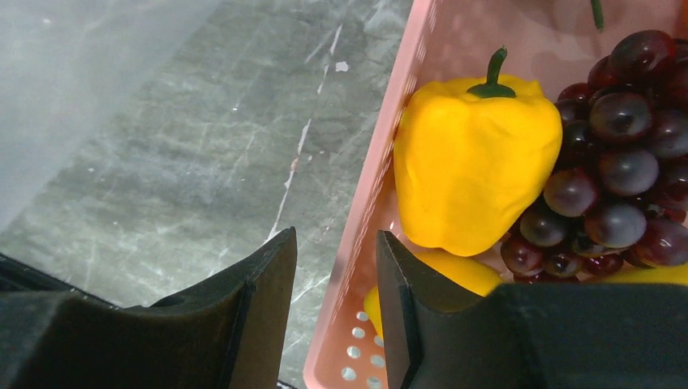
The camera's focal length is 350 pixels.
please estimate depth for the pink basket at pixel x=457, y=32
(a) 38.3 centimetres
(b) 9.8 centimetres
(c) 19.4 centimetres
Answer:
c
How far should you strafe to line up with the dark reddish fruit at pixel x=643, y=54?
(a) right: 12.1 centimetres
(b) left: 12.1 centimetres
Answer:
a
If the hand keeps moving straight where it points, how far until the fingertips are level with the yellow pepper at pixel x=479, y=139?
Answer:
2.6 centimetres
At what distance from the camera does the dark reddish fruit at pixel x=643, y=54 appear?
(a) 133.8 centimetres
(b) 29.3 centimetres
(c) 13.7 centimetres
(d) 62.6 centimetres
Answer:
c
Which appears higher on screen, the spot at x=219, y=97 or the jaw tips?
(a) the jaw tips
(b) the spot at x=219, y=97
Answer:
b
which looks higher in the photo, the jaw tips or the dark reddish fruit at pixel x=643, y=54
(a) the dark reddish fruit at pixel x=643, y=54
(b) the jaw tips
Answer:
a
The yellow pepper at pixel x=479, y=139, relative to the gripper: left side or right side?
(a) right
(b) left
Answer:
a
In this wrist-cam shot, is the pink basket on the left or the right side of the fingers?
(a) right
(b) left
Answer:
a
